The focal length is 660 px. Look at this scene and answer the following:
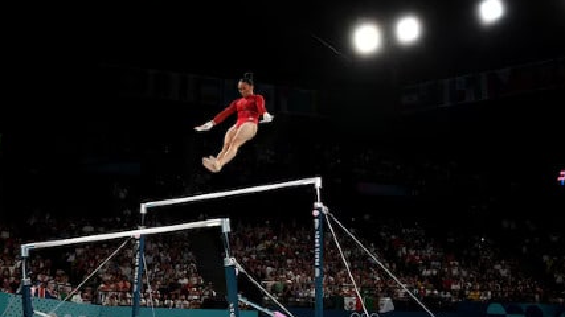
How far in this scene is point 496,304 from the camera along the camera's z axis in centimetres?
2485

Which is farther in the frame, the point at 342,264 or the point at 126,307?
the point at 342,264

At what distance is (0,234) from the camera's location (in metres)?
22.6

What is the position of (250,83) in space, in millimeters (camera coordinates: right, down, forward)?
(-420, -1000, 8964)

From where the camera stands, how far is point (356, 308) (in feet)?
78.9

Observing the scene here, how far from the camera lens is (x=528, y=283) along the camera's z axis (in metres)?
28.6

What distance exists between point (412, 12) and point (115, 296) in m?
13.1

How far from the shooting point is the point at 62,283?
68.1 ft

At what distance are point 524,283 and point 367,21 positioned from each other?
1447 centimetres

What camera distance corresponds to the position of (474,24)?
24.0 meters

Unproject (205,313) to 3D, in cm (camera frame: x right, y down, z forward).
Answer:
(-255, 519, 2222)

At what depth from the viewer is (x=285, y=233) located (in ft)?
93.7

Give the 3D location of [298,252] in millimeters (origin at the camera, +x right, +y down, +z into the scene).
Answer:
(661, 3894, 27233)

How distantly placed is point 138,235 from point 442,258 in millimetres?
22179

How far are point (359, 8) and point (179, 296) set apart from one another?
1145cm

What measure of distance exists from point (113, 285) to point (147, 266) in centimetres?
184

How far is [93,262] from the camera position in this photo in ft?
76.5

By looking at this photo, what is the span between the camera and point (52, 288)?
19.3 metres

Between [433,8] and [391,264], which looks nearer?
[433,8]

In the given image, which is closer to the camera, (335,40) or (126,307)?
(126,307)

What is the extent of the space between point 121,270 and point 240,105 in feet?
51.4
